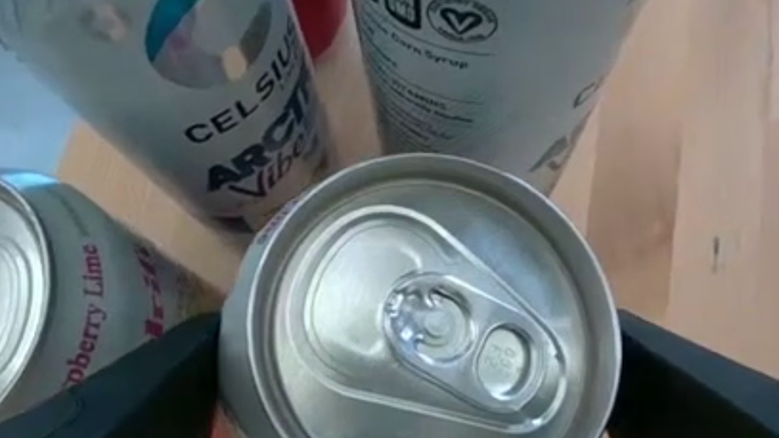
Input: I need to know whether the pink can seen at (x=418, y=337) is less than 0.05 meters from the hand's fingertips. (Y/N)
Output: Y
